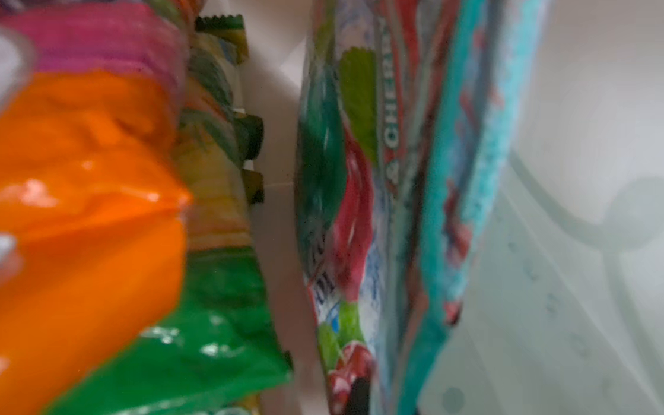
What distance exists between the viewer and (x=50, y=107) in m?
0.07

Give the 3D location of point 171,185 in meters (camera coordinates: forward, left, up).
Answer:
(0.068, 0.025, 0.004)

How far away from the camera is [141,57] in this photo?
0.08 meters

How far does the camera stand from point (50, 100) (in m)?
0.07

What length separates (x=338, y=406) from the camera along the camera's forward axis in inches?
4.69

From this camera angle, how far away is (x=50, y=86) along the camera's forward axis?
0.224ft

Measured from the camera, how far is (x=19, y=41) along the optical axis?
0.238 feet

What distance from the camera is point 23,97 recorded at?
0.07 metres

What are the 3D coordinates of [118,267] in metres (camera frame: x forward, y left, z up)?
(0.066, 0.032, -0.008)

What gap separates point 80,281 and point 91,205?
0.034 ft

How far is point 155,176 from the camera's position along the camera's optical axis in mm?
67

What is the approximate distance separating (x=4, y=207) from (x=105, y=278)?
0.052 feet

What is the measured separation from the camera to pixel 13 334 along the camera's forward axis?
63 millimetres

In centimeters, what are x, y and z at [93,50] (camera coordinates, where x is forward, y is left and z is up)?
(7.4, 4.2, 2.6)
